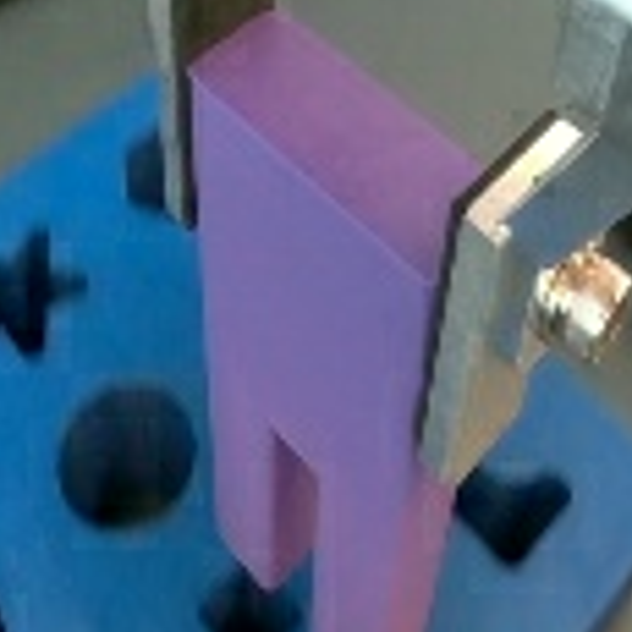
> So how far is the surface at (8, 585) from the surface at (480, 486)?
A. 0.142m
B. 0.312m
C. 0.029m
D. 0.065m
A. 0.142m
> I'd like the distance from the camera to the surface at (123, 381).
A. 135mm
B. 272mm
B. 272mm
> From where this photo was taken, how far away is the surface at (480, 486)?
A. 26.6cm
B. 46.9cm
A. 26.6cm
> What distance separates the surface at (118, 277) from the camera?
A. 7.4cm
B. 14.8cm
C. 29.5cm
C. 29.5cm
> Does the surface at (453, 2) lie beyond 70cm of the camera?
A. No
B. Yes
A. No
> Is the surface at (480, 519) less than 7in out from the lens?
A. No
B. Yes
A. No
